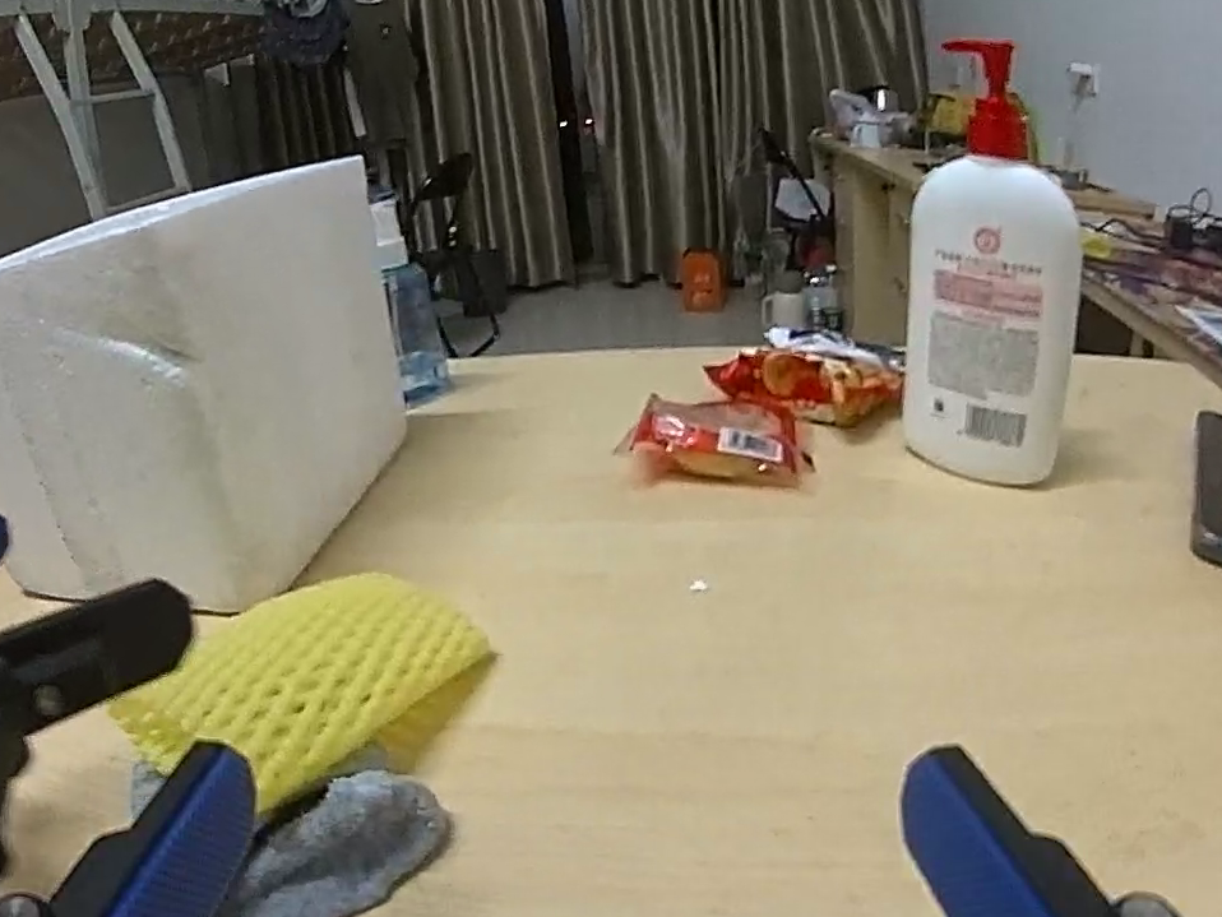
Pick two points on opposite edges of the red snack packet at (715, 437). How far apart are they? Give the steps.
Real size ≈ 7.9 cm
Edge pixels: (633, 428), (801, 448)
Size in the image = √((801 - 633)² + (448 - 428)²) = 169 px
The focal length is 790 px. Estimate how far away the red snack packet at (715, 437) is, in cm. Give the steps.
Depth = focal length · real size / size in the image = 790 · 7.9 / 169 = 36.9 cm
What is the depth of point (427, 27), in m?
3.098
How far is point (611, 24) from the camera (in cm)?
296.7
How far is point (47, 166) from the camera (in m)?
2.321
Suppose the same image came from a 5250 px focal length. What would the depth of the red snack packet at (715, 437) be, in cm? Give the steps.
Depth = focal length · real size / size in the image = 5250 · 7.9 / 169 = 245.4 cm
